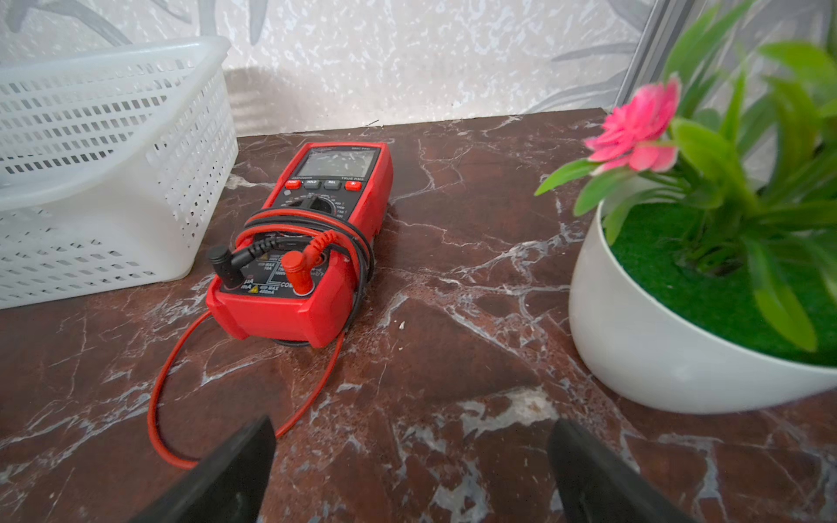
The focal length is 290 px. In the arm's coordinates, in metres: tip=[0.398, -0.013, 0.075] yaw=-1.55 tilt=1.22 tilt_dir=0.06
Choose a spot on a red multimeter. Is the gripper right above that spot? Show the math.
Red multimeter: at (277, 295)
Where the gripper would land: (421, 475)
Gap right in the picture ≈ -0.072 m
Gap up in the picture ≈ 0.065 m
Picture right, in the arm's axes = (cos(yaw), sin(yaw)) = (cos(-1.55), sin(-1.55)) = (0.021, -1.000)
Picture up, in the arm's axes = (-sin(yaw), cos(yaw)) = (1.000, 0.021)
Move = gap right × picture right + gap up × picture up = -0.072 × (0.021, -1.000) + 0.065 × (1.000, 0.021) = (0.063, 0.073) m
Goal = tip + move = (0.398, -0.013) + (0.063, 0.073) = (0.461, 0.060) m
Length of the move = √(0.063² + 0.073²) = 0.096 m
Lined up (within 0.02 m)? 0.096 ≥ 0.02, so no
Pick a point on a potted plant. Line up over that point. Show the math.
Potted plant: at (704, 287)
Where the gripper would land: (421, 475)
Gap right in the picture ≈ 0.118 m
Gap up in the picture ≈ 0.047 m
Picture right, in the arm's axes = (cos(yaw), sin(yaw)) = (cos(-1.55), sin(-1.55)) = (0.021, -1.000)
Picture up, in the arm's axes = (-sin(yaw), cos(yaw)) = (1.000, 0.021)
Move = gap right × picture right + gap up × picture up = 0.118 × (0.021, -1.000) + 0.047 × (1.000, 0.021) = (0.049, -0.117) m
Goal = tip + move = (0.398, -0.013) + (0.049, -0.117) = (0.447, -0.130) m
Length of the move = √(0.049² + (-0.117)²) = 0.127 m
Already lined up (within 0.02 m)? 0.127 ≥ 0.02, so no
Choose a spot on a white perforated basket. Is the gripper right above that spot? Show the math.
White perforated basket: at (129, 144)
Where the gripper would land: (421, 475)
Gap right in the picture ≈ -0.151 m
Gap up in the picture ≈ 0.124 m
Picture right, in the arm's axes = (cos(yaw), sin(yaw)) = (cos(-1.55), sin(-1.55)) = (0.021, -1.000)
Picture up, in the arm's axes = (-sin(yaw), cos(yaw)) = (1.000, 0.021)
Move = gap right × picture right + gap up × picture up = -0.151 × (0.021, -1.000) + 0.124 × (1.000, 0.021) = (0.121, 0.154) m
Goal = tip + move = (0.398, -0.013) + (0.121, 0.154) = (0.519, 0.141) m
Length of the move = √(0.121² + 0.154²) = 0.196 m
Lined up (within 0.02 m)? 0.196 ≥ 0.02, so no
